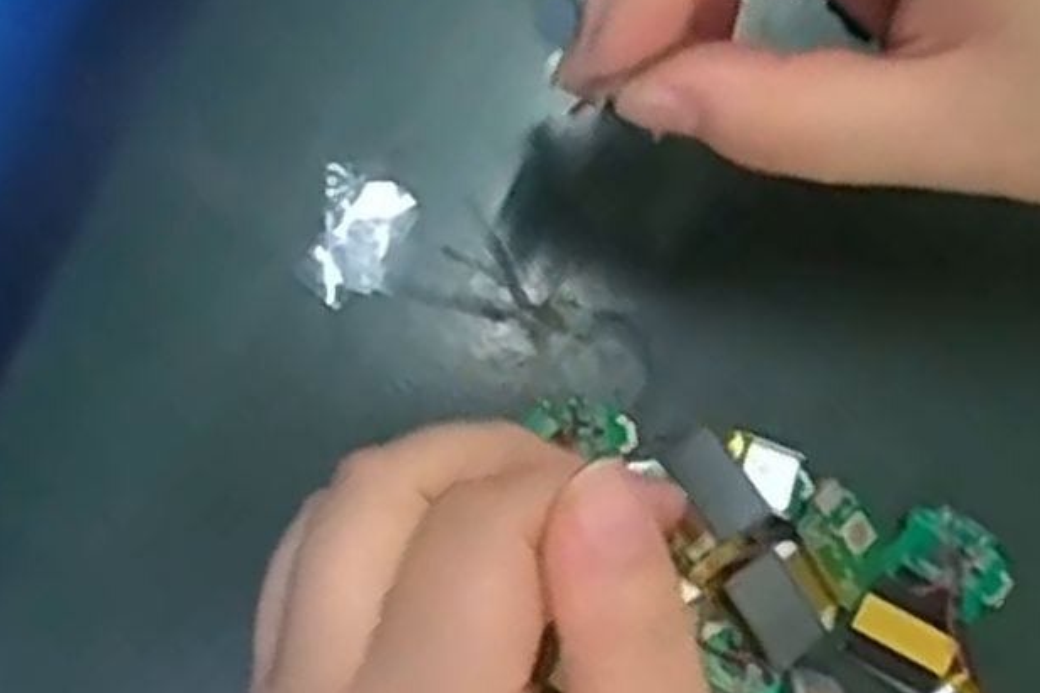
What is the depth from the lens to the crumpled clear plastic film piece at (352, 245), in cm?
31.6
